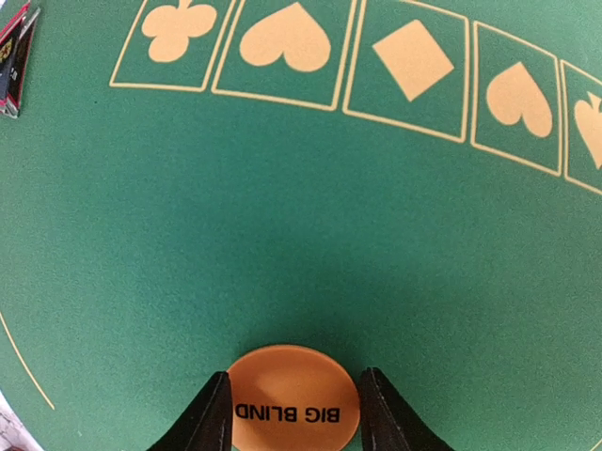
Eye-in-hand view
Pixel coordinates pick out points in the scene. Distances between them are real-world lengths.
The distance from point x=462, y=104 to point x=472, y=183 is 2.8 cm.
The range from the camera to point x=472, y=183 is 9.7 cm.
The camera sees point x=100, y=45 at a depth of 10.7 cm.
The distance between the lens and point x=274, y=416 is 9.0 cm.
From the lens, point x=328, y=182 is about 10.0 cm away.
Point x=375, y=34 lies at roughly 10.0 cm from the camera.
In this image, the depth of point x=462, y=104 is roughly 9.7 cm.
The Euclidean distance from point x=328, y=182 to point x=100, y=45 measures 11.3 cm.
